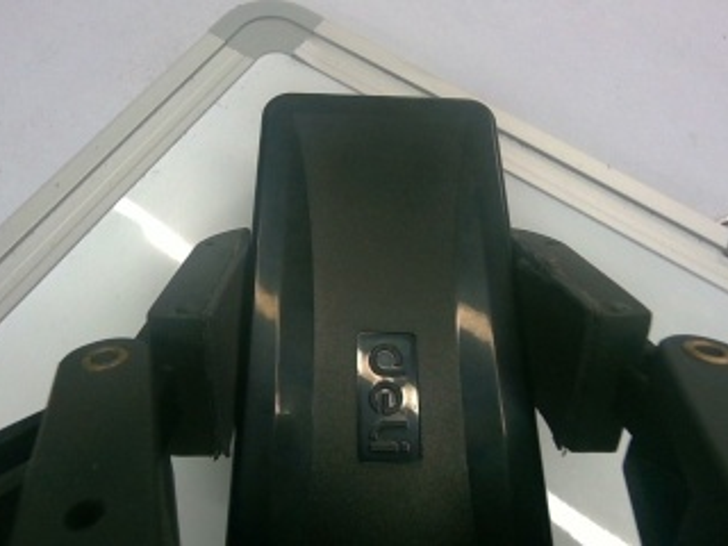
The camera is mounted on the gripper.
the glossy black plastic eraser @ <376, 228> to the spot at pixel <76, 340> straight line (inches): 3
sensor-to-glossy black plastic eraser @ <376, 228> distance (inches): 3
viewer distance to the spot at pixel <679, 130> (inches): 6
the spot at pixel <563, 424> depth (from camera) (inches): 3
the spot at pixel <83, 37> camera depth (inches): 6
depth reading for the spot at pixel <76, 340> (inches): 4
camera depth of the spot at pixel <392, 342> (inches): 3
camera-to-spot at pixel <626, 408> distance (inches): 3
